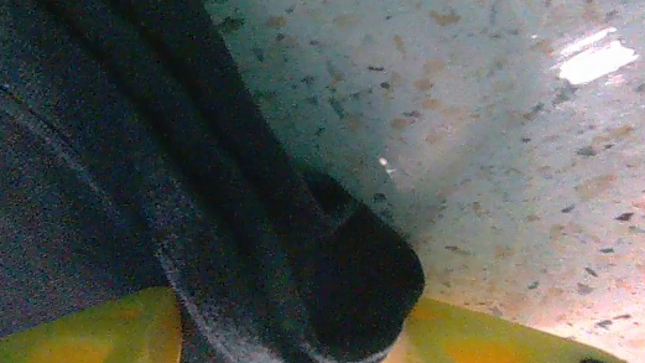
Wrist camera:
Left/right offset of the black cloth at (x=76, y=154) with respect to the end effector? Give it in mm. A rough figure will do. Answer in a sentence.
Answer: The arm's lateral step to align the jaws with the black cloth is 31 millimeters left.
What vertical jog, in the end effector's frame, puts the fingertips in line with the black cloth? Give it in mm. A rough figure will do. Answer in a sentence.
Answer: The end-effector-frame vertical offset from the gripper line to the black cloth comes out to 35 millimeters up.
